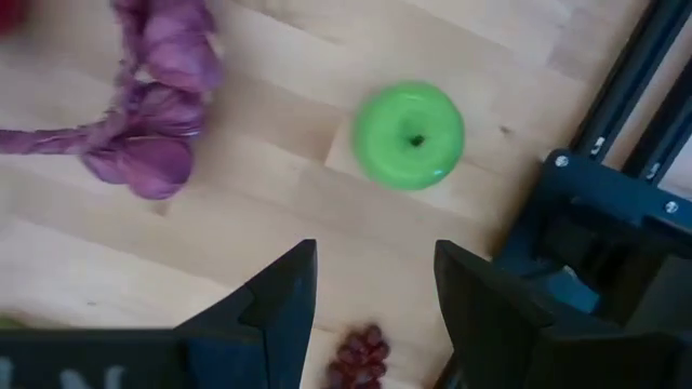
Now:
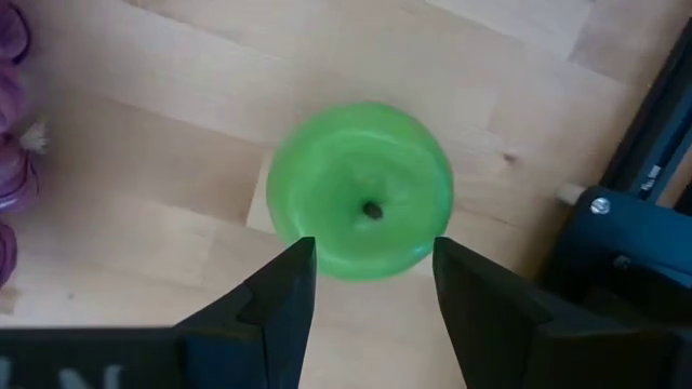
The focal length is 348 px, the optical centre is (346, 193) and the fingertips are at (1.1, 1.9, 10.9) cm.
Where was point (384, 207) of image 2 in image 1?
[423, 140]
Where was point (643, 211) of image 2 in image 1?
[591, 167]
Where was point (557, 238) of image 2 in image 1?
[533, 184]
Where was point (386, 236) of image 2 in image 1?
[425, 158]
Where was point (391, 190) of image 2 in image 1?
[428, 131]
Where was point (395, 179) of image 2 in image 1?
[430, 125]
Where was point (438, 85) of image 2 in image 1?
[459, 79]
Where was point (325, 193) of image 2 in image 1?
[391, 131]
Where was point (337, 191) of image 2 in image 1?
[396, 130]
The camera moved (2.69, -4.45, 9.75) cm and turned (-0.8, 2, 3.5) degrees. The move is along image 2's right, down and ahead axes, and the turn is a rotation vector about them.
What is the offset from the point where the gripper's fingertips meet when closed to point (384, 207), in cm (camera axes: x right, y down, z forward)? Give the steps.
Same point in image 1: (423, 140)
Lens distortion: small
Corrected for the turn = (423, 140) rotated by (0.8, -2, -3.5) degrees = (407, 131)
Parallax in y = 131 - 207 = -76 px
Pixels from centre = 131 - 193 = -62 px
Depth = (focal length * move down - pixels from centre * move ahead) / parallax = (348 * (-4.45) - (-62) * 9.75) / (-76) = (-1548.6 - (-604.5)) / (-76) = -944.1 / (-76) = 12.4 cm
Right of the camera = (x - centre x) * depth / focal length = (384 - 346) * 12.4 / 348 = 1.4 cm
Down from the camera = (y - centre y) * depth / focal length = (207 - 193) * 12.4 / 348 = 0.5 cm
Offset = (right, down, depth) - fingertips = (1.4, 0.5, 12.4) - (1.1, 1.9, 10.9) = (0.3, -1.4, 1.5) cm
Would closing now pinch that exact spot? no
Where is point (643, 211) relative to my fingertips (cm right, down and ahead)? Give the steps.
Same point in image 1: (591, 167)
Lens distortion: small
Corrected for the turn = (591, 167) rotated by (0.8, -2, -3.5) degrees = (571, 149)
Parallax in x = 571 - 643 = -72 px
Pixels from centre = 571 - 346 = 225 px
Depth = (focal length * move right - pixels from centre * move ahead) / parallax = (348 * 2.69 - 225 * 9.75) / (-72) = (936.12 - 2193.75) / (-72) = -1257.63 / (-72) = 17.5 cm
Right of the camera ~ 15.2 cm
Down from the camera ~ 0.9 cm
Offset = (right, down, depth) - fingertips = (15.2, 0.9, 17.5) - (1.1, 1.9, 10.9) = (14.1, -1.0, 6.6) cm
Would closing now pinch that exact spot? no
